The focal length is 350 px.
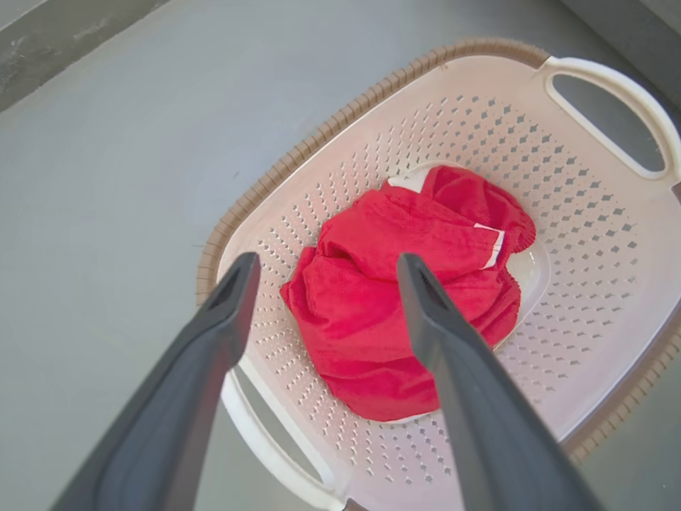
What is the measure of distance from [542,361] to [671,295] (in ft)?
0.286

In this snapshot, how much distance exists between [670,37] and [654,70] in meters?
0.034

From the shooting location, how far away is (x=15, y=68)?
34.8 centimetres

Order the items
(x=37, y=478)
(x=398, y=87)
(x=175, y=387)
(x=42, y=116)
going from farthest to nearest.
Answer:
(x=42, y=116) > (x=37, y=478) > (x=398, y=87) > (x=175, y=387)

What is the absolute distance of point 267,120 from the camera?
38.5 cm

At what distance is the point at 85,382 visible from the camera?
0.319 m

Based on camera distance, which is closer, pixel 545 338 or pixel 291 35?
pixel 545 338

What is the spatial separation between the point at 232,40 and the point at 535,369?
466 millimetres

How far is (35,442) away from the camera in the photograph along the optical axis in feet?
1.004

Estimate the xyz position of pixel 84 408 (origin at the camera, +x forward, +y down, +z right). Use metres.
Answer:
(0.314, 0.148, -0.247)

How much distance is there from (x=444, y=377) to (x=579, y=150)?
0.230 m

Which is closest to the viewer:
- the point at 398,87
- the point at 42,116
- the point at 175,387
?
the point at 175,387

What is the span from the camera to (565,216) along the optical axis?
27.1cm

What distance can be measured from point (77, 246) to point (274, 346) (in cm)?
25.0

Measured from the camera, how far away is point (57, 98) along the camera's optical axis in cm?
38.0

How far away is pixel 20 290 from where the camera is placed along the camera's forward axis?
33.4 cm

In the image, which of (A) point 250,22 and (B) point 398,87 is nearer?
(B) point 398,87

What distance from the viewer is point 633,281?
22.9cm

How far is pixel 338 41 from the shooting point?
41.0 centimetres

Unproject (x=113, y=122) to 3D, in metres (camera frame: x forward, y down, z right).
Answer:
(0.377, -0.156, -0.265)

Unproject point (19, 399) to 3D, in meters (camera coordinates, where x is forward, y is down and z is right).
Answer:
(0.314, 0.143, -0.317)

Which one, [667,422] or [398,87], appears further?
[667,422]

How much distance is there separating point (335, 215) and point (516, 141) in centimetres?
14.9
